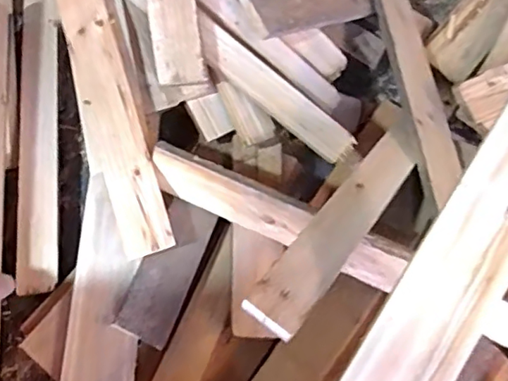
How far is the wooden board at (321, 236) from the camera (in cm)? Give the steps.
Opposite edges: (407, 138), (260, 324)
True size ≈ 25.0 cm
Size in pixels = √((407 − 260)² + (324 − 138)²) = 237 px
Focal length ≈ 540 px
Depth = focal length × true size / size in pixels = 540 × 25.0 / 237 = 57.0 cm
